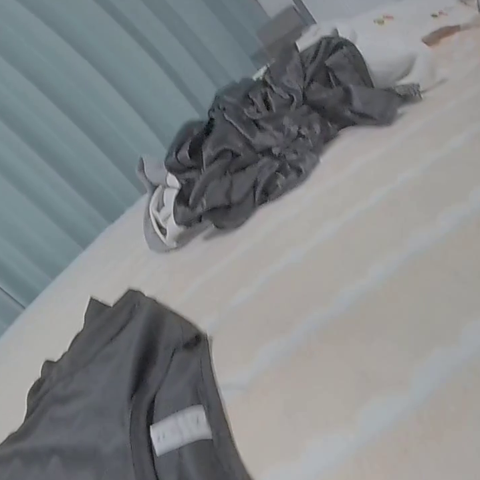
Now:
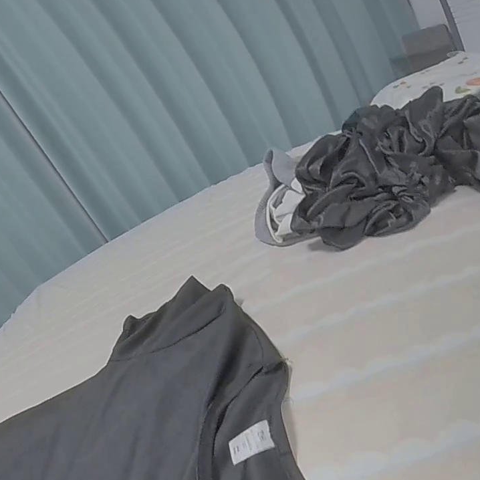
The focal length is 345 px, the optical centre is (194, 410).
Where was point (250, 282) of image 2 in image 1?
[151, 293]
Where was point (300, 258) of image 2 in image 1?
[197, 251]
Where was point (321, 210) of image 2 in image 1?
[202, 194]
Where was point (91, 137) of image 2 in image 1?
out of view
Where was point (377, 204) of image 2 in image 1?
[260, 170]
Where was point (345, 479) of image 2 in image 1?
[307, 478]
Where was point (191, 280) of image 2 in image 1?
[92, 301]
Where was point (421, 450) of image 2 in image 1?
[397, 403]
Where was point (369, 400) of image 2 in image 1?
[308, 365]
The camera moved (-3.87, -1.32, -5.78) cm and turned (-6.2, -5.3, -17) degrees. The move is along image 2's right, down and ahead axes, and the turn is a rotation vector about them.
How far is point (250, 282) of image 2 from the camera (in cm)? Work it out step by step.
In image 1: (151, 293)
Lens distortion: too large to triangulate
Depth by eye ≈ 42.3 cm
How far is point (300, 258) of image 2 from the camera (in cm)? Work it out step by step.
In image 1: (197, 251)
Lens distortion: too large to triangulate
Depth by eye ≈ 40.6 cm
